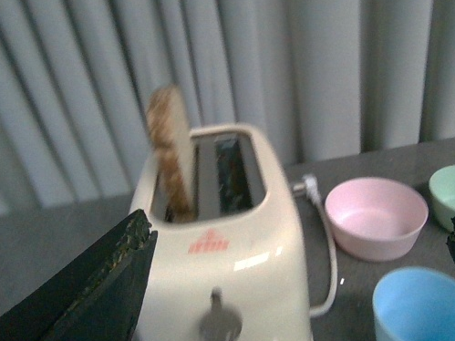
To centre the pink bowl seen at (377,215) in a zoomed-in view, which direction should the image itself be dragged, left or right? left
In the camera image, if the gripper moves a little to the left, is it moving away from or toward the bread slice seen at (168,124)? toward
